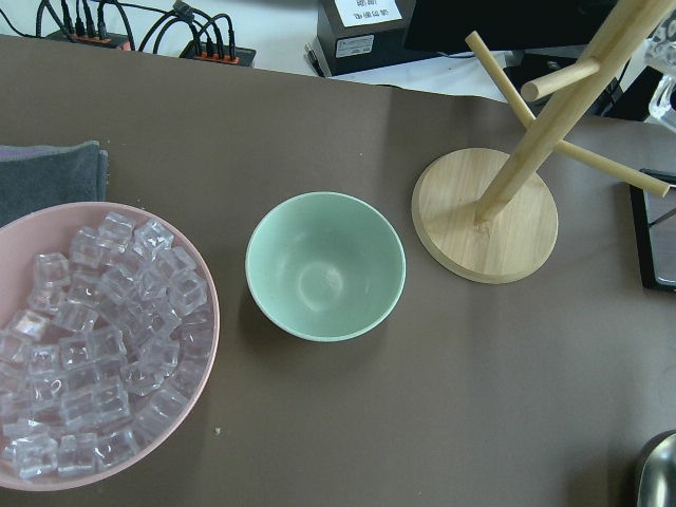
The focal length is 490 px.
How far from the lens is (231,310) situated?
1.466 feet

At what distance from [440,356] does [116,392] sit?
27.1 cm

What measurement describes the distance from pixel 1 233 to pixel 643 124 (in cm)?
65.5

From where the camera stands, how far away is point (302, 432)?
1.349 feet

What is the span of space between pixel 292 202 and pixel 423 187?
146 millimetres

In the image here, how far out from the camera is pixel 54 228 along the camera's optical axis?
0.38 meters

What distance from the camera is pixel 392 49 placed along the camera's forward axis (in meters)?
0.67

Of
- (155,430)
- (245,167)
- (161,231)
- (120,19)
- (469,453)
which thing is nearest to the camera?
(155,430)

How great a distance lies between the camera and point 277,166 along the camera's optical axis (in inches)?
20.03

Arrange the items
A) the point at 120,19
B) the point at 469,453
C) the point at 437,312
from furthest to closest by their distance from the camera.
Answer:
the point at 120,19, the point at 437,312, the point at 469,453

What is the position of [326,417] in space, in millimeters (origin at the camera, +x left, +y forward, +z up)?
(11, 417, -142)

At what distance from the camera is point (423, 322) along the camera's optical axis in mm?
457

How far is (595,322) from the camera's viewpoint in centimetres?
47.1

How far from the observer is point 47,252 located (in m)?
0.39

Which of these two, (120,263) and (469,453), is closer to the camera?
(120,263)

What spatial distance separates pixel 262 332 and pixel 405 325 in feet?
0.43

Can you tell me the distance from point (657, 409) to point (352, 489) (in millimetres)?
287

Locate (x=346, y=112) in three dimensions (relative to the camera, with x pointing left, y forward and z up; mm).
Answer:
(-9, 542, 155)

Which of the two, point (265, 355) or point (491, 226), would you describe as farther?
point (491, 226)

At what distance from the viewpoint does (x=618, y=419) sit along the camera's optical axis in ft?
1.43

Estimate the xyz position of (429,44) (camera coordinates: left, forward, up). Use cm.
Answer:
(-10.1, 54.7, 23.2)

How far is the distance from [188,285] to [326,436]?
17.3 cm
